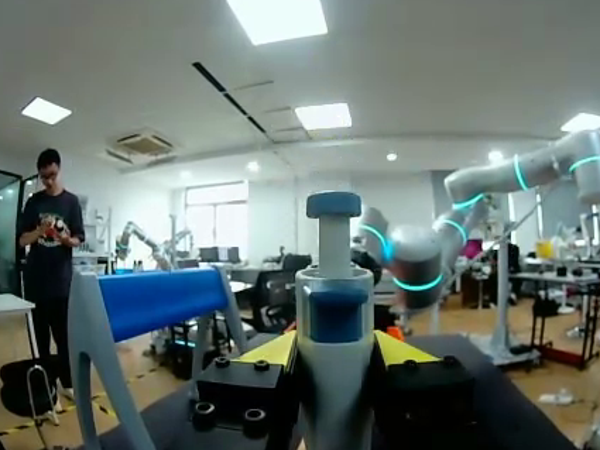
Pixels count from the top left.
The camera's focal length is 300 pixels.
is the spot at pixel column 321, row 127 more distant from the lens than the spot at pixel column 237, row 272
Answer:
No.
Let me check the distance from the spot at pixel column 237, row 272 to the spot at pixel column 501, row 428. Measure in cm. A rough figure will do.
Answer:
Estimated: 557 cm.
Is the spot at pixel column 462, row 316 more in the foreground than the spot at pixel column 239, row 92?
Answer:
No.
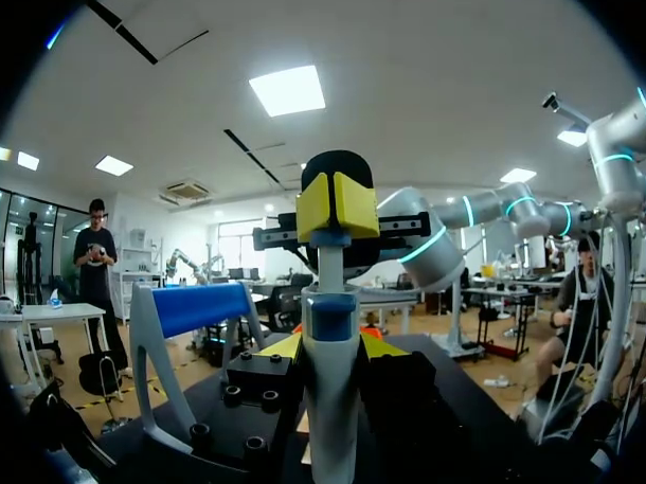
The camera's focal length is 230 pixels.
is the spot at pixel column 273, row 172 more distant from the lens than the spot at pixel column 357, row 85
Answer:
Yes.
Let me check the distance from the spot at pixel column 198, row 262 to the spot at pixel column 357, row 85. Measure in cm. A rough figure will do.
Answer:
Estimated: 560 cm.
Is the spot at pixel column 198, row 262 more in the foreground than the spot at pixel column 250, row 123?
Answer:
No.
